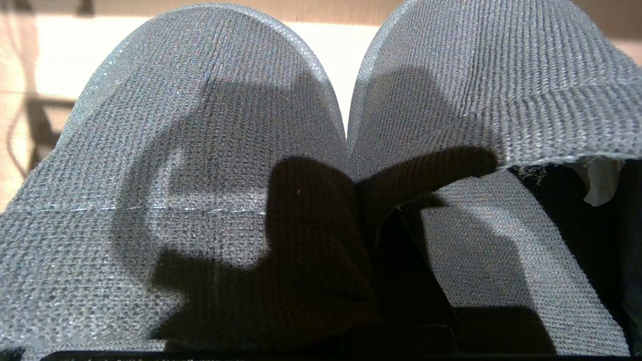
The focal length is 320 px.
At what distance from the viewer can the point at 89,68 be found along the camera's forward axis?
50.0cm

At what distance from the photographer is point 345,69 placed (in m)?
0.490

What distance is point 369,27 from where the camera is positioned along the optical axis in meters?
0.478

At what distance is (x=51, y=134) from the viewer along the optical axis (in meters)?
0.516
